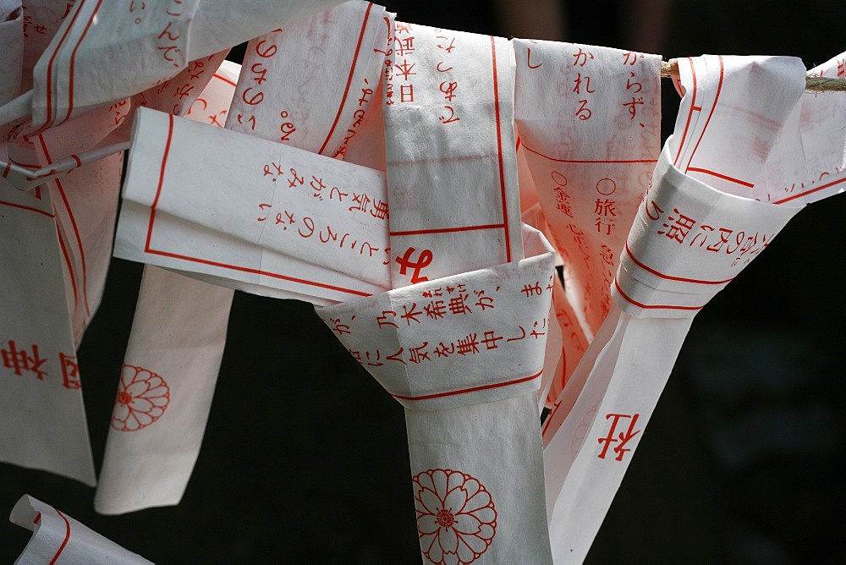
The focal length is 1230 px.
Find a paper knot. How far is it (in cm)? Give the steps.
Pixel: (689, 244)
Endpoints: (616, 299), (753, 200)
Span in the image = sqrt((753 - 616)^2 + (299 - 200)^2) = 169 px
Physical span ≈ 3.7 cm
Depth = focal length * physical span / span in the image = 1230 * 3.7 / 169 = 26.9 cm
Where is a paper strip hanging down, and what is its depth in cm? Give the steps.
Pixel: (168, 369)
Endpoints: (138, 507), (229, 64)
Span in the image = sqrt((229 - 138)^2 + (507 - 64)^2) = 452 px
Physical span ≈ 12.4 cm
Depth = focal length * physical span / span in the image = 1230 * 12.4 / 452 = 33.7 cm
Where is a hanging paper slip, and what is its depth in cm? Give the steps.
Pixel: (587, 163)
Endpoints: (557, 399), (587, 46)
Span in the image = sqrt((587 - 557)^2 + (399 - 46)^2) = 354 px
Physical span ≈ 8.1 cm
Depth = focal length * physical span / span in the image = 1230 * 8.1 / 354 = 28.1 cm
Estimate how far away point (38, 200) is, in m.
0.285
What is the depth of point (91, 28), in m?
0.253
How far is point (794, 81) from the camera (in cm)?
26.8
